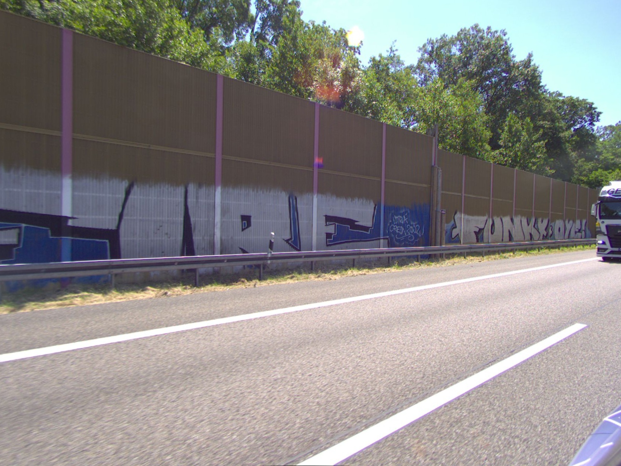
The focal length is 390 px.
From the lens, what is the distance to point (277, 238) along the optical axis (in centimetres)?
1336

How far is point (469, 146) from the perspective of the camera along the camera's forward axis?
24897 millimetres

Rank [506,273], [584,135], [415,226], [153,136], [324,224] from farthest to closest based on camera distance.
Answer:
[584,135]
[415,226]
[324,224]
[506,273]
[153,136]

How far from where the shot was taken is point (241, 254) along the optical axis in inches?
492

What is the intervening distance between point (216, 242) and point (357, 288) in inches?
189

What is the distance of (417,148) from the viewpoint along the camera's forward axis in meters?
18.5

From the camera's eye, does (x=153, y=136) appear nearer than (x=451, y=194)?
Yes

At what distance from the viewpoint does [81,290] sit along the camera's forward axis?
28.8ft

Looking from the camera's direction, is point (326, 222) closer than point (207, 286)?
No

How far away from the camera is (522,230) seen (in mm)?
30836

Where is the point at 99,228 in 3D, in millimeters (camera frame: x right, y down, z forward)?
(-5367, -124, 9747)

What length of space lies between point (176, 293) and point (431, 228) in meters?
14.4

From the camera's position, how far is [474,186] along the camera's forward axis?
25479 millimetres

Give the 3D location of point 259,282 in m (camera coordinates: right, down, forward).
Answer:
(-1.33, 1.26, 10.11)

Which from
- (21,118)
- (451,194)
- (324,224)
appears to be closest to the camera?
(21,118)

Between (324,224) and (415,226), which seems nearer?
(324,224)

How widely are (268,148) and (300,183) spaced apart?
1738 mm

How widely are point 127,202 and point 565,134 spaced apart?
220 ft

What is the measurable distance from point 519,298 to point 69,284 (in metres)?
10.4

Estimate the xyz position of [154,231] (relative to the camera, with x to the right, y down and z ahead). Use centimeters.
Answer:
(-434, -4, 1068)

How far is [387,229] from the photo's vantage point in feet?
56.9

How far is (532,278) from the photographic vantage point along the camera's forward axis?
38.0ft

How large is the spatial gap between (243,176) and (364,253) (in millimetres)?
4909
